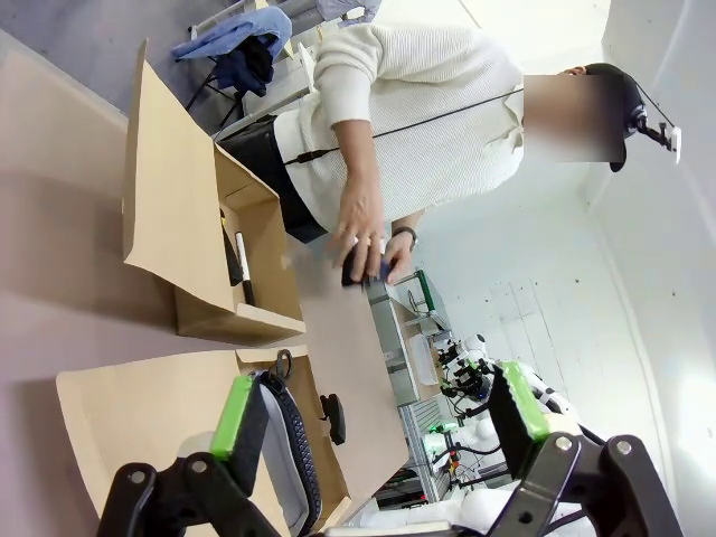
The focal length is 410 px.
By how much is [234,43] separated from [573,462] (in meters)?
2.33

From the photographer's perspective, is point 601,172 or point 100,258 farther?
point 601,172

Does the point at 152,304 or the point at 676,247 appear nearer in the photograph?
the point at 152,304

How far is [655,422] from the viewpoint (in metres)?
2.70

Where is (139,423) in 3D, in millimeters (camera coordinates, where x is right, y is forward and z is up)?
(-169, 269, -115)

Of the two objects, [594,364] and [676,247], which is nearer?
[676,247]

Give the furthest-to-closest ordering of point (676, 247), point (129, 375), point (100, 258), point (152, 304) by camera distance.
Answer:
point (676, 247) → point (152, 304) → point (100, 258) → point (129, 375)

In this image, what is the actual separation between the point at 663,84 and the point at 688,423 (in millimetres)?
2468

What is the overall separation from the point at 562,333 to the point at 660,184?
5.142 feet

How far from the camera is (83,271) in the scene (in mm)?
336

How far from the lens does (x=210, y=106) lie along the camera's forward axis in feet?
7.33

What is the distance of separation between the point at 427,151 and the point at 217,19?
2.12 meters

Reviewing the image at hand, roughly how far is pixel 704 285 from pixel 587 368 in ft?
4.53

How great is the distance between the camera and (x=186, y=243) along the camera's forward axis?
13.60 inches

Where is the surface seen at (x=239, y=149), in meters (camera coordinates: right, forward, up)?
(-0.262, 0.850, 0.278)

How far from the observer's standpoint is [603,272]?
3.21 m

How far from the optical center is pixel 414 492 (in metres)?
2.41

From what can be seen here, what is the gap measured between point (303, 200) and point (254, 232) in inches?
9.91

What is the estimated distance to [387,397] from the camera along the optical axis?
3.688 feet

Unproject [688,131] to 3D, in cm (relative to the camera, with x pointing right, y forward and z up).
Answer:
(194.3, 170.3, 84.0)

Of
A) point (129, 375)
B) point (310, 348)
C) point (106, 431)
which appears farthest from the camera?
point (310, 348)

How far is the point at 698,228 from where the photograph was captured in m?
1.87

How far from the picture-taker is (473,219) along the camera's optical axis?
372.3cm
